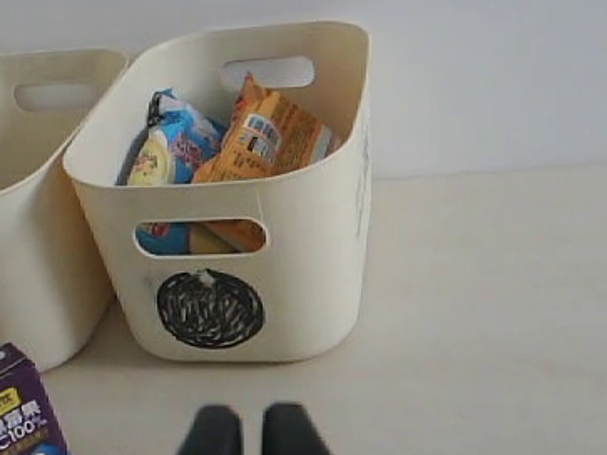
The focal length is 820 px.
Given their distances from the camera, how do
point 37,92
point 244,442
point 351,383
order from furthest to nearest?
point 37,92, point 351,383, point 244,442

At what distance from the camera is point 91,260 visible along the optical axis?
1.798ft

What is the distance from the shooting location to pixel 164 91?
0.634 meters

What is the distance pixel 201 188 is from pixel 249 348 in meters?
0.126

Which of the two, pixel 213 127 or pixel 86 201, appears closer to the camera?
pixel 86 201

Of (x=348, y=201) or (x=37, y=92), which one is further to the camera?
(x=37, y=92)

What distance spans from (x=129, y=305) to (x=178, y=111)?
6.51 inches

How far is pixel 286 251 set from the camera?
47.0cm

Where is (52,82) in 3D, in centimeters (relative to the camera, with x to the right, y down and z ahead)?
(-20.5, -11.8, 66.7)

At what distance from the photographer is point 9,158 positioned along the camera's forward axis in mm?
698

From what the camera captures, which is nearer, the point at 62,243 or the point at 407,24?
the point at 62,243

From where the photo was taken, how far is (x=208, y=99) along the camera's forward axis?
0.664 metres

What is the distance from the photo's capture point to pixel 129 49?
2.180 ft

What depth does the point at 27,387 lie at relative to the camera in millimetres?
429

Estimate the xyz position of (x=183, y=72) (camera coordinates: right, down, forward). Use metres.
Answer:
(-0.095, -0.122, 0.646)

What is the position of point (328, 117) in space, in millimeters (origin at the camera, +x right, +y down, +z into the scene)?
(19, -85, 646)

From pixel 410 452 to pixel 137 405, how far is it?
17.3 centimetres

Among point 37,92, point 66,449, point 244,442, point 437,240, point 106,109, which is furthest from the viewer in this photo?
point 37,92

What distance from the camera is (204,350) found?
1.715 ft

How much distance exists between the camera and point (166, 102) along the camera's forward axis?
62.3 cm

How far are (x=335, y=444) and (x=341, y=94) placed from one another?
0.916ft

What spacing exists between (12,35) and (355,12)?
280 mm

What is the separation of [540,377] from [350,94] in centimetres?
25.2
